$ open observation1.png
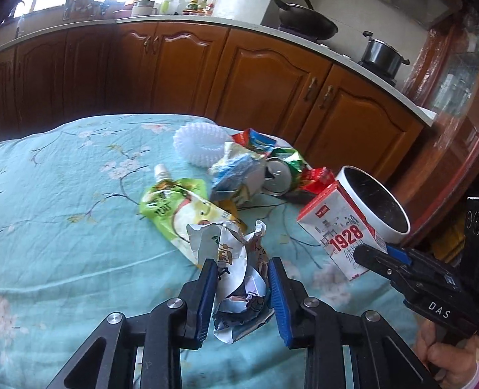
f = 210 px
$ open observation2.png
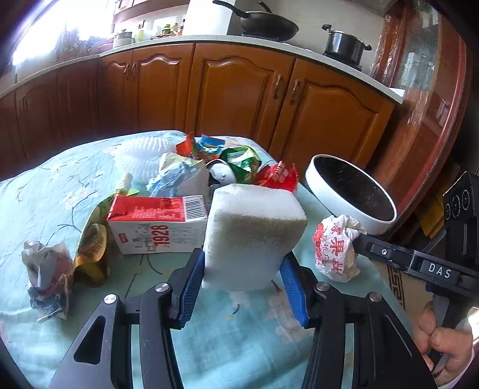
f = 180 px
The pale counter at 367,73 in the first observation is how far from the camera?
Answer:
The range from the camera to the pale counter at 367,73 in the first observation is 55.8 centimeters.
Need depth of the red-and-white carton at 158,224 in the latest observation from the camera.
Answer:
Measured from the camera, the red-and-white carton at 158,224 in the latest observation is 13.3 centimeters away.
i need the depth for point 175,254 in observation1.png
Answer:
From where the picture was taken, point 175,254 in observation1.png is about 17.8 centimeters away.
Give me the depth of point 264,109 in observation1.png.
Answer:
The picture puts point 264,109 in observation1.png at a depth of 83.5 centimeters.
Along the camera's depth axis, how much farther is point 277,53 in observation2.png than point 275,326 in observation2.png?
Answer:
Relative to the camera, point 277,53 in observation2.png is deeper than point 275,326 in observation2.png by 40.0 centimeters.
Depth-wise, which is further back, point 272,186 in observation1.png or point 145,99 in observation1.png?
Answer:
Out of point 272,186 in observation1.png and point 145,99 in observation1.png, the one further from the camera is point 145,99 in observation1.png.
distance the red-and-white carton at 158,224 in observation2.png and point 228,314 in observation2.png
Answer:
The 3D distance between the red-and-white carton at 158,224 in observation2.png and point 228,314 in observation2.png comes to 9.1 centimeters.
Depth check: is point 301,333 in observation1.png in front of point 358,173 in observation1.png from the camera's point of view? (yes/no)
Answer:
Yes.
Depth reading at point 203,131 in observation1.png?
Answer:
The camera is separated from point 203,131 in observation1.png by 25.6 centimeters.
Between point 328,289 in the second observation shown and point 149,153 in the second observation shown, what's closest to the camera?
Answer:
The nearer to the camera, of point 328,289 in the second observation shown and point 149,153 in the second observation shown, is point 328,289 in the second observation shown.
